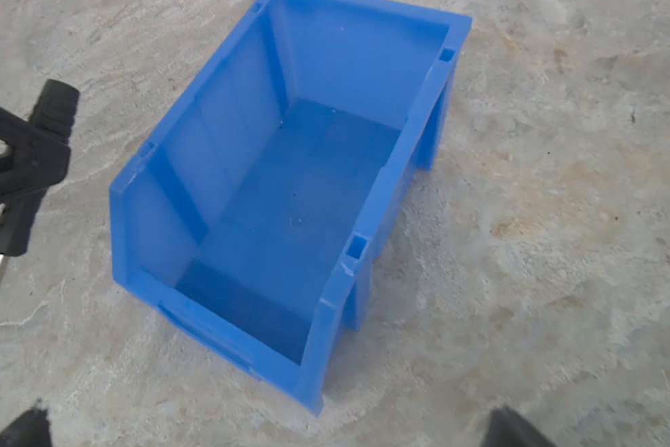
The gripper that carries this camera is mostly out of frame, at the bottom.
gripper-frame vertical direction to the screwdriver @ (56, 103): up
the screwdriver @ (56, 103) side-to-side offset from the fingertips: left by 9.2cm
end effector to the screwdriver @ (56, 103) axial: 13.1cm
